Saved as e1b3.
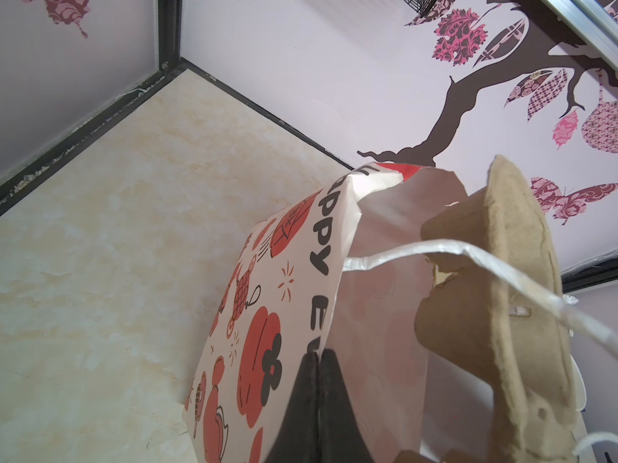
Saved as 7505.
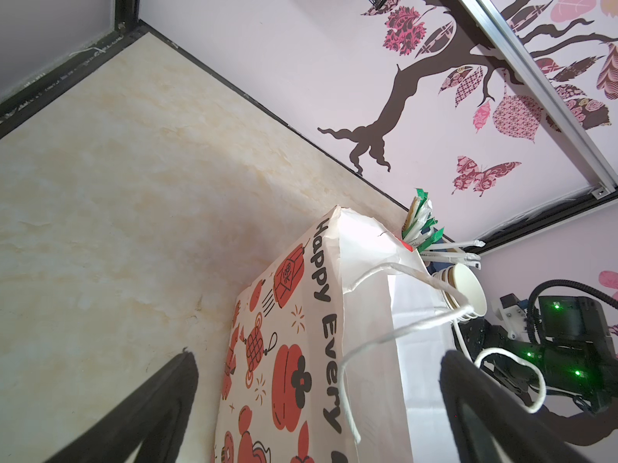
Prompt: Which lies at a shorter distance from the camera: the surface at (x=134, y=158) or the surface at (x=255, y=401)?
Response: surface at (x=255, y=401)

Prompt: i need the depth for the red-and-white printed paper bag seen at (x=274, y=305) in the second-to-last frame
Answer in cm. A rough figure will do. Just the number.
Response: 14

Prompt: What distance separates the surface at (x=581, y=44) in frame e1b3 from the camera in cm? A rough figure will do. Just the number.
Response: 41

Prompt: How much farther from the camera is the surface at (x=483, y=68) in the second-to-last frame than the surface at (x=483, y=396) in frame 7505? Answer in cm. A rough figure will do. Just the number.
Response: 39

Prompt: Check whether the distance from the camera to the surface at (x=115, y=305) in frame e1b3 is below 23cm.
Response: No.

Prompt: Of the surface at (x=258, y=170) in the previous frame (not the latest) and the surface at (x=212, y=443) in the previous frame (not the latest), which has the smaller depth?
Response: surface at (x=212, y=443) in the previous frame (not the latest)

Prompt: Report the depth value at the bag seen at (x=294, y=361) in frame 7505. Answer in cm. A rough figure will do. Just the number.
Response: 21

